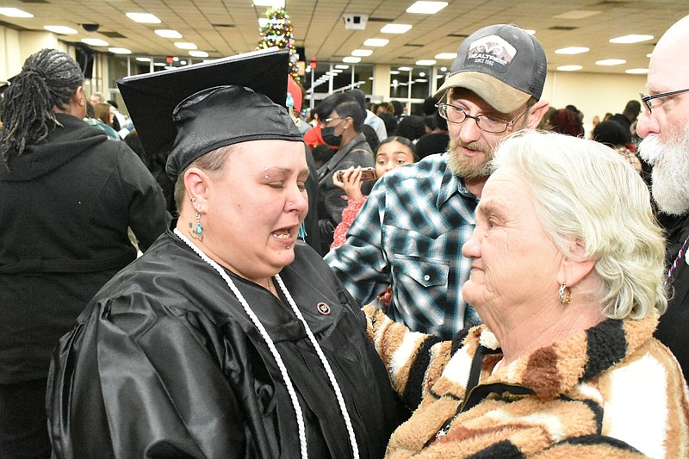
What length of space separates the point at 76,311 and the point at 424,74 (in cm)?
2187

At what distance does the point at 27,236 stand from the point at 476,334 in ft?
6.35

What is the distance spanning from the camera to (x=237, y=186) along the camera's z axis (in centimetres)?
124

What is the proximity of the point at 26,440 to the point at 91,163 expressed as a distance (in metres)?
1.18

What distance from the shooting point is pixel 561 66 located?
1997 cm

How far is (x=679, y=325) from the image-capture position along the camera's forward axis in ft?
4.42

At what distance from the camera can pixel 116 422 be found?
1.02 meters

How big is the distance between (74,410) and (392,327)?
81 centimetres

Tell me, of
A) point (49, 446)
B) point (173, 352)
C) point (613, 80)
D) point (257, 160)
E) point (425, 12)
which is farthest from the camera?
point (613, 80)

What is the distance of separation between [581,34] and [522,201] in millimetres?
13683

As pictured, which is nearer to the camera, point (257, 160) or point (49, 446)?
point (257, 160)

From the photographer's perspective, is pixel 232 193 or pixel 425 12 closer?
pixel 232 193

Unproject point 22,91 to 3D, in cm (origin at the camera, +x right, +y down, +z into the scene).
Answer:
(-133, -57, 247)

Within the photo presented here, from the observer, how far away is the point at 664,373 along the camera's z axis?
1.05m

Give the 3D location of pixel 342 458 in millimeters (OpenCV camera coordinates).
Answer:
(-4, 471, 1229)

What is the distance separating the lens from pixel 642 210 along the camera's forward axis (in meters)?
1.12

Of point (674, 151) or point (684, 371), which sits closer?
point (684, 371)

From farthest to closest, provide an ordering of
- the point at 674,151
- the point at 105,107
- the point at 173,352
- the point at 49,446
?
the point at 105,107 → the point at 49,446 → the point at 674,151 → the point at 173,352

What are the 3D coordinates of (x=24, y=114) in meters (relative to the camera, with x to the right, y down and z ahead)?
(-1.31, -0.47, 2.45)

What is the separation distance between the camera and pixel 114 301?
1122 mm

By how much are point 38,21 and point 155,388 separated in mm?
15536

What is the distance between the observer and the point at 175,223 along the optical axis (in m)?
1.39

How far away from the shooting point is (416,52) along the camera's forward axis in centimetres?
1777
